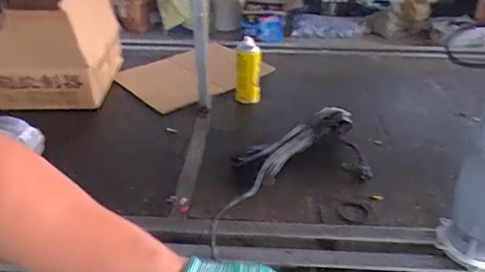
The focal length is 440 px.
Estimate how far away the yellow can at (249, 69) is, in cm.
121.9
